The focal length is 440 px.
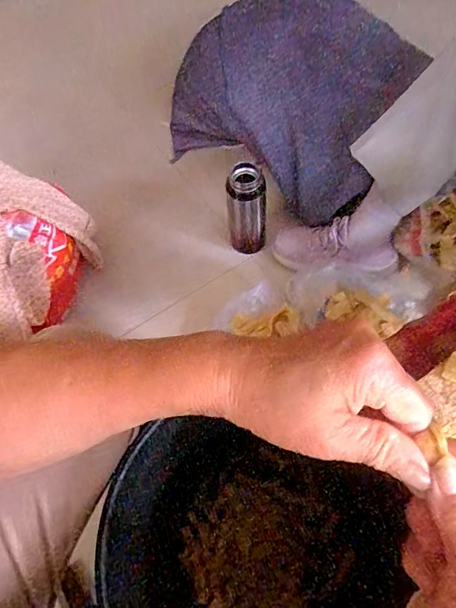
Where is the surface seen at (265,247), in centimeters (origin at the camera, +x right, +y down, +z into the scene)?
(7.7, -11.7, 90.6)

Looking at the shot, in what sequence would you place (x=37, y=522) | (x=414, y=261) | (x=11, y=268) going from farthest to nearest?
(x=414, y=261) → (x=11, y=268) → (x=37, y=522)

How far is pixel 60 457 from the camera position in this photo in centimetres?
28.1

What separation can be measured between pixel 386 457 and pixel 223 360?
9.2cm

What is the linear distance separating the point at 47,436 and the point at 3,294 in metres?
0.468

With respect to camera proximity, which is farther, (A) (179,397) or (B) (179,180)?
(B) (179,180)

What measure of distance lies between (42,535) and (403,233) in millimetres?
718

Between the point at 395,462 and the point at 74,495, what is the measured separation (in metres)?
0.283

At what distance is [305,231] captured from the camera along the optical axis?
2.807ft

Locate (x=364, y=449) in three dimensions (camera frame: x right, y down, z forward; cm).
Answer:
(6.5, 6.9, 20.7)

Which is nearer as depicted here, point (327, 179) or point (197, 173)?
point (327, 179)

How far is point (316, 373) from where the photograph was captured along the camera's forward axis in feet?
0.693

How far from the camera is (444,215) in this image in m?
0.766

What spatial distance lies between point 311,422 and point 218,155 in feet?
2.969

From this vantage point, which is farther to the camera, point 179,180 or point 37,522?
point 179,180

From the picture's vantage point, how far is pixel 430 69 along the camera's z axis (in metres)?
0.606

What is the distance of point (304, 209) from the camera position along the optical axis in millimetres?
864

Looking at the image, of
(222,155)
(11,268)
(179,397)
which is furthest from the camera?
(222,155)

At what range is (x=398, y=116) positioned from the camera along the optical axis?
2.176 feet

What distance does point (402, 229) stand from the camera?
78.7 cm

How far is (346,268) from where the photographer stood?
0.817 metres

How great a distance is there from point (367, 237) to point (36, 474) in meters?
0.649

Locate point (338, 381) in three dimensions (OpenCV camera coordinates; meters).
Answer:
(0.052, 0.037, 0.207)
